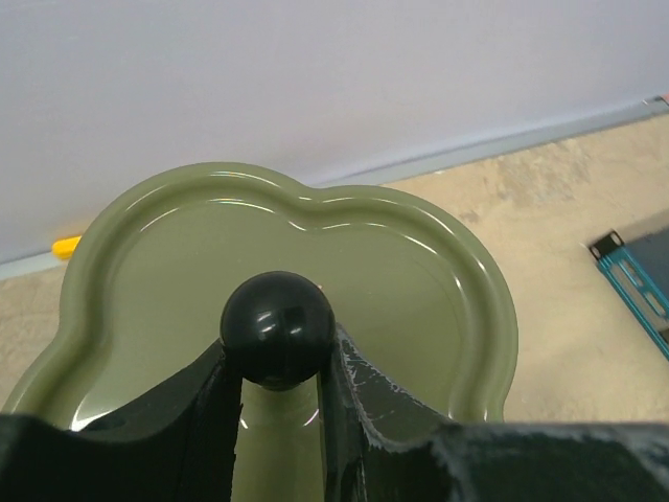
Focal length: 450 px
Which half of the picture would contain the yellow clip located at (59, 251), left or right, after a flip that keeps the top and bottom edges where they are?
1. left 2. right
2.
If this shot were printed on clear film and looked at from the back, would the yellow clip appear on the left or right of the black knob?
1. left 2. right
2.
